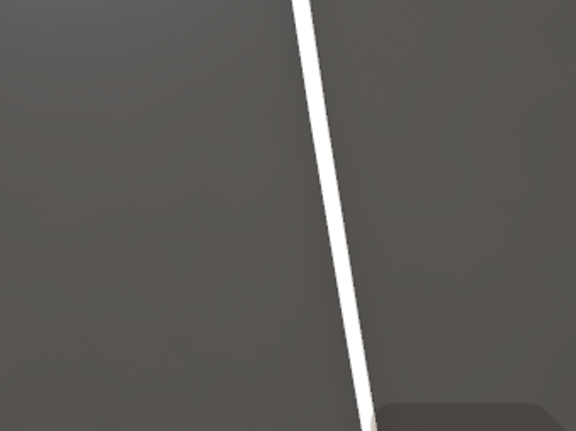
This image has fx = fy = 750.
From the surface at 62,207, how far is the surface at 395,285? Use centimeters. 8.7 centimeters
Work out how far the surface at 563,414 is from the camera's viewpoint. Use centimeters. 20.4 centimeters
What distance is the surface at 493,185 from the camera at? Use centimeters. 19.1 centimeters
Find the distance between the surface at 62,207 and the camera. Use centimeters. 18.4 centimeters
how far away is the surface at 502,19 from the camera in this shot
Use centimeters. 18.5 centimeters
